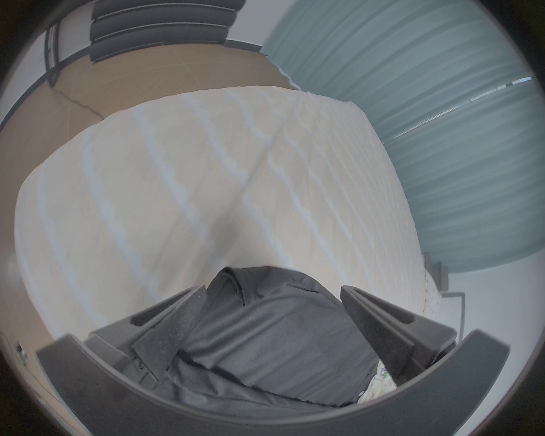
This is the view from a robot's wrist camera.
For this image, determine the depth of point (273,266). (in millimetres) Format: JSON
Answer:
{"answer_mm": 181}
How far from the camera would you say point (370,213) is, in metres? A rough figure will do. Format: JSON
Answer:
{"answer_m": 0.39}
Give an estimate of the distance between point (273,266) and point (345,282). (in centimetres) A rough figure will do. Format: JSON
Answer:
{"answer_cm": 18}
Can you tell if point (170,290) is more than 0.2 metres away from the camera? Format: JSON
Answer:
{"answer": false}
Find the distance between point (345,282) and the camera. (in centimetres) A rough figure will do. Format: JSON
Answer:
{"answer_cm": 26}
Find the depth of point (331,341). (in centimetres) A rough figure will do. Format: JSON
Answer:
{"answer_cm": 20}
